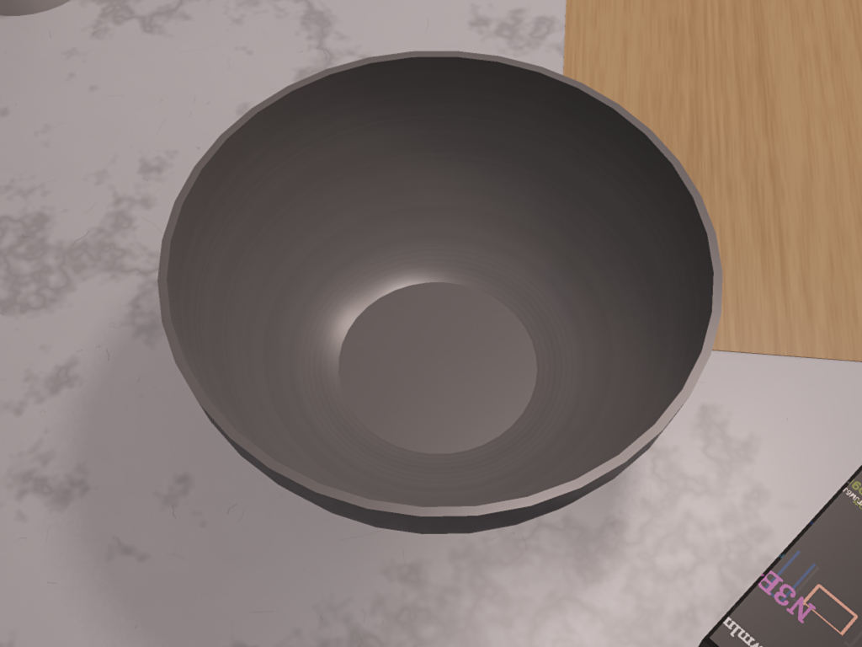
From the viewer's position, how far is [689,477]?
469mm

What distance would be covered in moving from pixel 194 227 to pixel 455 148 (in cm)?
11.2

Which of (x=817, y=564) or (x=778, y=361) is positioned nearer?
(x=817, y=564)

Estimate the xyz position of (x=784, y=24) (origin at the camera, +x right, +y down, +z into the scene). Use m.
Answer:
(0.163, -0.137, 0.591)

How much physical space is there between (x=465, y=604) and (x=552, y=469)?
0.182 feet

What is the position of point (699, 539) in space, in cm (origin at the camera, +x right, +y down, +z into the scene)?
(9.6, 7.7, 45.6)

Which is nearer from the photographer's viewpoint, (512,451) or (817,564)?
(817,564)

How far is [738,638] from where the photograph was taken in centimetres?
22.9

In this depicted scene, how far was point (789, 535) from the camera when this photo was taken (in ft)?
1.502

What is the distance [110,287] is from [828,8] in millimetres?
350

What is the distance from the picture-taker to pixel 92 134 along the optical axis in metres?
0.553

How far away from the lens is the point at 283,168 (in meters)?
0.484

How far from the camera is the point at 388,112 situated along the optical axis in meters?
0.492

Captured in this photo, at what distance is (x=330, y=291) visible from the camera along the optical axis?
19.71 inches

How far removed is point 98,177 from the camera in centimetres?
54.1

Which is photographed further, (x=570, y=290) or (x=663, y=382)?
(x=570, y=290)

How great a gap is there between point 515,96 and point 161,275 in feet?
0.501

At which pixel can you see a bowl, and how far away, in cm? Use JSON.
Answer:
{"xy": [439, 290], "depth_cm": 50.6}
